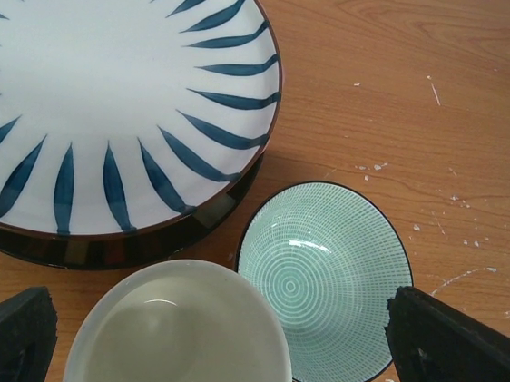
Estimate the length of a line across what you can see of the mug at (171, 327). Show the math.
Actual size ≈ 7.3 cm
Edges: (81, 327), (280, 327)
Size in the image = 280 - 81 = 199 px
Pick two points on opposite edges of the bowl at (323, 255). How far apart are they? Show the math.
Actual size ≈ 11.2 cm
Edges: (285, 190), (380, 373)
Size in the image = √((380 - 285)² + (373 - 190)²) = 206 px
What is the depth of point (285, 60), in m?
0.308
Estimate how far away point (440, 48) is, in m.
0.372
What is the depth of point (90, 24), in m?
0.198
